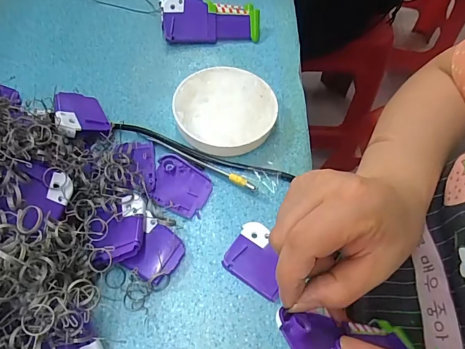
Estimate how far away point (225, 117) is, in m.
0.369
